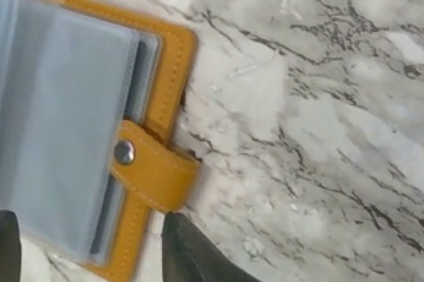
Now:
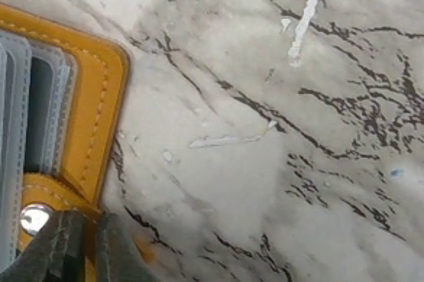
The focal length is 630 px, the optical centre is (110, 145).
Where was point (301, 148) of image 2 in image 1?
[296, 62]
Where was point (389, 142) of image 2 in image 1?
[347, 47]
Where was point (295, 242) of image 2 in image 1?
[300, 127]
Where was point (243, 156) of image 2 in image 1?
[261, 77]
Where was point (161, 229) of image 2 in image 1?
[213, 140]
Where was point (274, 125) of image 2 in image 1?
[278, 51]
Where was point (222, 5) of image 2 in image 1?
out of view
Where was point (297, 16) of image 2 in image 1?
out of view
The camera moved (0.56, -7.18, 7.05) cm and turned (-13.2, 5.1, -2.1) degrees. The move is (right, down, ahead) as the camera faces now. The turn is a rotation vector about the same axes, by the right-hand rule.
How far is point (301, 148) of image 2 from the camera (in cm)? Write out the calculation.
In image 1: (296, 62)
Lens distortion: small
Corrected for the turn = (296, 62) rotated by (13.2, -5.1, 2.1) degrees = (251, -83)
Parallax in y = -83 − 148 = -231 px
Pixels from centre = -83 − 145 = -228 px
Depth = (focal length × move down − pixels from centre × move ahead) / parallax = (630 × (-7.18) − (-228) × 7.05) / (-231) = (-4523.4 − (-1607.4)) / (-231) = -2916 / (-231) = 12.6 cm
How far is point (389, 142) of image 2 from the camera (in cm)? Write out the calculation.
In image 1: (347, 47)
Lens distortion: small
Corrected for the turn = (347, 47) rotated by (13.2, -5.1, 2.1) degrees = (304, -96)
Parallax in y = -96 − 142 = -238 px
Pixels from centre = -96 − 145 = -241 px
Depth = (focal length × move down − pixels from centre × move ahead) / parallax = (630 × (-7.18) − (-241) × 7.05) / (-238) = (-4523.4 − (-1699.05)) / (-238) = -2824.35 / (-238) = 11.9 cm
